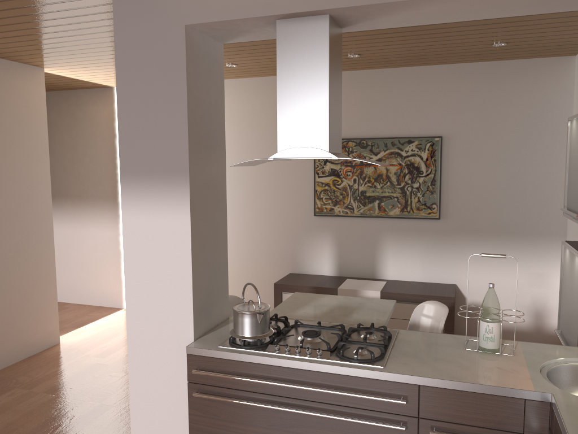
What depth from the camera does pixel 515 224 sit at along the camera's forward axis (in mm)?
4667

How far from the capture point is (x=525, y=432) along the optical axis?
1.95 m

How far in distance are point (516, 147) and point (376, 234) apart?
153 cm

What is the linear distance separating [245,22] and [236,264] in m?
3.67

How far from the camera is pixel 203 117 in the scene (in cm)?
253

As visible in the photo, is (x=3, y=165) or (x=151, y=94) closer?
(x=151, y=94)

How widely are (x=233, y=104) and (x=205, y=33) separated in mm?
2995

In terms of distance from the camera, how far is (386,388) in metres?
2.12

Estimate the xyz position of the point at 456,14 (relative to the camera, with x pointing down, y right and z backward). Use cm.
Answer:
(-89, 74, -221)

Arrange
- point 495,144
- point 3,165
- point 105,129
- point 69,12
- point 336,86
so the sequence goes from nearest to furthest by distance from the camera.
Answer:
1. point 336,86
2. point 69,12
3. point 3,165
4. point 495,144
5. point 105,129

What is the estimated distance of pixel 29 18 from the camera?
316 centimetres

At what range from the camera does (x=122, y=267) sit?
20.3 feet

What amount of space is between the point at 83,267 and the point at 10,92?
2.63 metres

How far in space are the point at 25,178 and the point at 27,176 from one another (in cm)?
4

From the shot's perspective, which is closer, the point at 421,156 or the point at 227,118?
the point at 421,156

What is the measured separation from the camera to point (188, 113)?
2.39 metres

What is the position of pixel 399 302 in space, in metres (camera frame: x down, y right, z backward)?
(0.78, 1.01, -4.58)

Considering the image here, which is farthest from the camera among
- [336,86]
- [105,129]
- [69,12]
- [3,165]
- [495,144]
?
[105,129]

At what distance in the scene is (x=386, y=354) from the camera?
90.3 inches

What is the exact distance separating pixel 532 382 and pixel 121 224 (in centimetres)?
514

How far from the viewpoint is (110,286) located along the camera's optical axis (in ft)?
20.6

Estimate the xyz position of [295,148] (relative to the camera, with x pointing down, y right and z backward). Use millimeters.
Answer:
(-311, 30, -2291)

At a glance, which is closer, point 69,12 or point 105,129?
point 69,12
